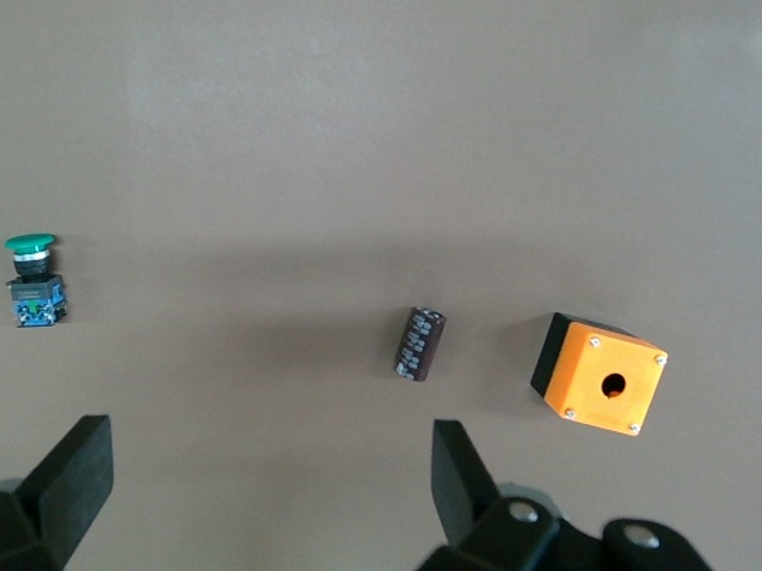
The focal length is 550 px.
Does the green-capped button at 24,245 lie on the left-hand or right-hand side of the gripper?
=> From what I can see, left.
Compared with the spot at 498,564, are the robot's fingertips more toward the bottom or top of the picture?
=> The robot's fingertips are closer to the top edge than the spot at 498,564.
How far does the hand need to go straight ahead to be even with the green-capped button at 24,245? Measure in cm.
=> It's 29.9 cm.
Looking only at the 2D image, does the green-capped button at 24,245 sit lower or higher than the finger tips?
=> In the 2D image, the green-capped button at 24,245 appears higher than the finger tips.
